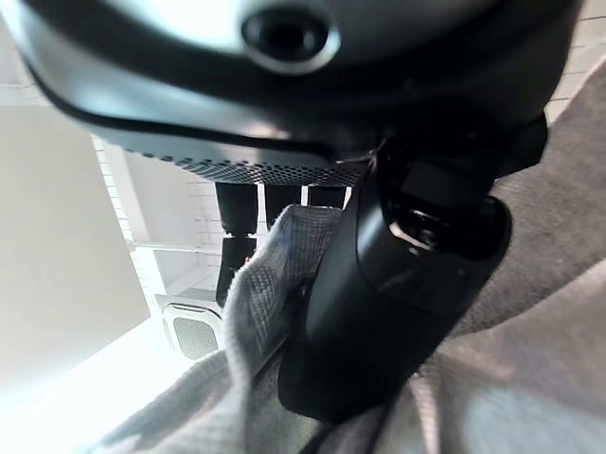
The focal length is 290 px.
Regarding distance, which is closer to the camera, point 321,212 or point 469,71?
point 469,71

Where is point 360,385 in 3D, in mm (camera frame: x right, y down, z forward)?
(11, 37, 72)

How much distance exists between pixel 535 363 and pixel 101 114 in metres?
0.124

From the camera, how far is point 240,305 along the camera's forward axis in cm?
7.8

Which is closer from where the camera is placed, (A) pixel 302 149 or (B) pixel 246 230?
(A) pixel 302 149

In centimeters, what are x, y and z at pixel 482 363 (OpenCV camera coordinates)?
(4.7, 3.6, 8.2)

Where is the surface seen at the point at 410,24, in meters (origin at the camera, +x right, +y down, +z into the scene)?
(0.014, -0.031, 0.041)

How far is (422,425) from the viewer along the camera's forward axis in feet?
0.229

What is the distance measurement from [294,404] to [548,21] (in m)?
0.094

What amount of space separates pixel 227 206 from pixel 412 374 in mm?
104

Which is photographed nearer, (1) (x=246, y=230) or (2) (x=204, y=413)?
(2) (x=204, y=413)

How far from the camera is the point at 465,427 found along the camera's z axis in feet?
0.226

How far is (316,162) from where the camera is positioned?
0.068m

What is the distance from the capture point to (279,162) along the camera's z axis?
0.070m

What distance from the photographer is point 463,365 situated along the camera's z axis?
0.081 meters

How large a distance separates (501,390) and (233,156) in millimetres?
90

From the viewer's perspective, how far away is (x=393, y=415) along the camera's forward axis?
0.238ft

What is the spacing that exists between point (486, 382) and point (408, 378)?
2.3cm

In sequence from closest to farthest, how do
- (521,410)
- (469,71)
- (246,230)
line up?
(469,71) < (521,410) < (246,230)

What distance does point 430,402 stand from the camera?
73 millimetres

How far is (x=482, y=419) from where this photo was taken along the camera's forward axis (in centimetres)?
7.0

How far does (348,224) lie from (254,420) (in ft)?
0.183

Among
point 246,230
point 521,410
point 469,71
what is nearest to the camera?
point 469,71
